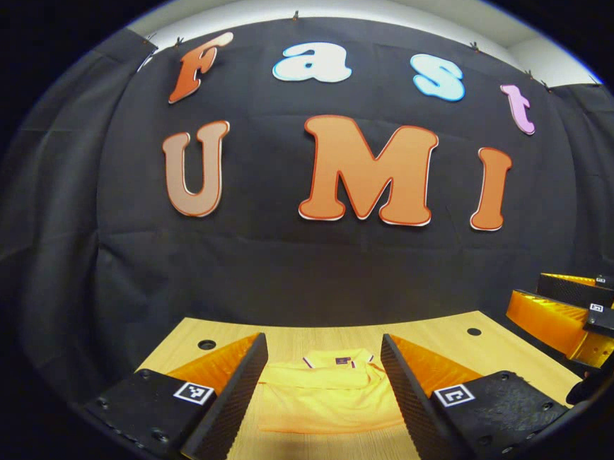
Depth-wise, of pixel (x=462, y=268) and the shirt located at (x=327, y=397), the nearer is the shirt located at (x=327, y=397).
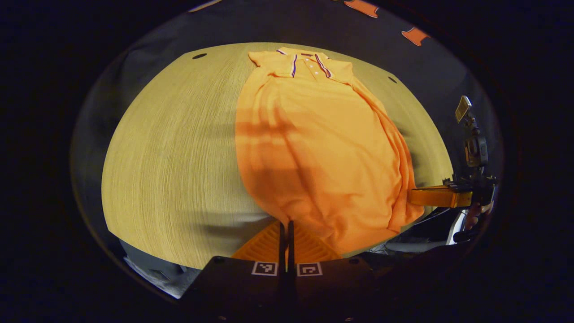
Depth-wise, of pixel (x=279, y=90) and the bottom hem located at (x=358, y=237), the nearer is the bottom hem located at (x=358, y=237).
